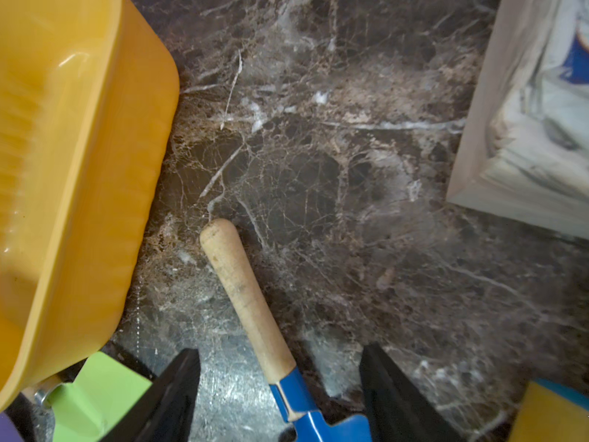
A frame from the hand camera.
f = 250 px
How far does pixel (x=345, y=291) lie from the point of view of this shot? Reply in plain English. Answer: The depth is 14.5 centimeters.
Depth check: which is nearer the camera, pixel (x=129, y=136) or pixel (x=479, y=172)? Reply in plain English. Answer: The closer one is pixel (x=479, y=172).
How far apart are pixel (x=499, y=364) and pixel (x=345, y=291) in real space, point to point? Reply in plain English. Answer: It comes to 7.7 centimeters.
Depth of pixel (x=499, y=364) from the viewer? Reply in plain English. Answer: Depth: 12.8 centimeters.
depth of pixel (x=268, y=367)
Reply in plain English. Answer: Maybe 13.0 centimeters.
